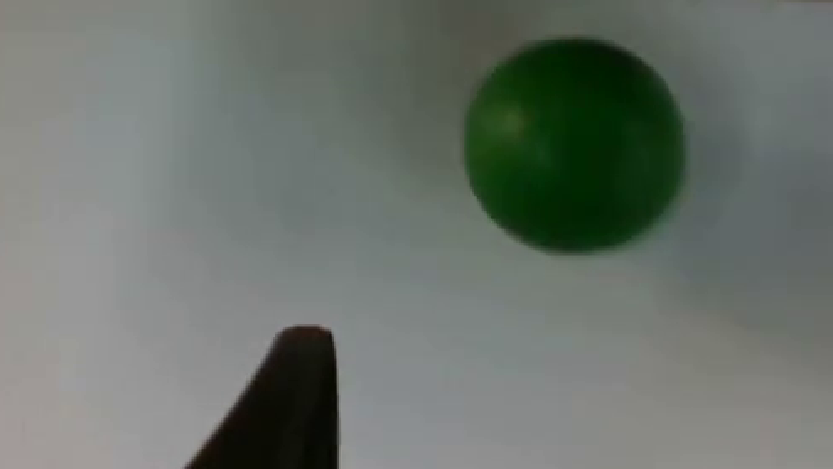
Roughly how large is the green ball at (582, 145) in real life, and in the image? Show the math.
Physical size ≈ 4.3 cm
Opposite edges: (466, 145), (683, 145)
Size in the image = 683 - 466 = 217 px
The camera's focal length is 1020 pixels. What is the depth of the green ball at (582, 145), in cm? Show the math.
Distance = focal length · physical size / size in the image = 1020 · 4.3 / 217 = 20.2 cm
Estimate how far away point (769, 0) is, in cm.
23.4
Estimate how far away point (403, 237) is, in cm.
22.7
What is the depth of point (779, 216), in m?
0.228
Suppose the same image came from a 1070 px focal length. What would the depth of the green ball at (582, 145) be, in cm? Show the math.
Distance = focal length · physical size / size in the image = 1070 · 4.3 / 217 = 21.2 cm
